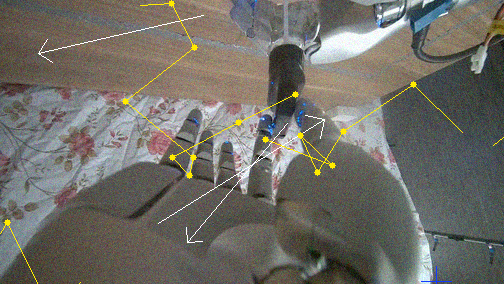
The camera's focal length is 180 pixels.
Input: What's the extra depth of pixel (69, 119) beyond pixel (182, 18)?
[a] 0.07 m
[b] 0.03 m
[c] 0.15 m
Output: c
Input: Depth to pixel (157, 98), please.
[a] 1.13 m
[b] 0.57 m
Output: b
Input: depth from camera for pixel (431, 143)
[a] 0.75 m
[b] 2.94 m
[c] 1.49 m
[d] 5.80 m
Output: c
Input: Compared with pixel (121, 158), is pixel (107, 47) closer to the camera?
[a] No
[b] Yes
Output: b
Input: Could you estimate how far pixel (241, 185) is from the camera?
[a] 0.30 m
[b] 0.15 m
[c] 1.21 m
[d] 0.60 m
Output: d
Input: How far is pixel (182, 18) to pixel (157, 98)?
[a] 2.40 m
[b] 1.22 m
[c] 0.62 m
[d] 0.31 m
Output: d
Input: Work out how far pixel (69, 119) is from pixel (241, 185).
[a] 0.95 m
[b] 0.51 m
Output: b
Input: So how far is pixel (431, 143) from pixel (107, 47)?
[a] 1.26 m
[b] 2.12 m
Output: b
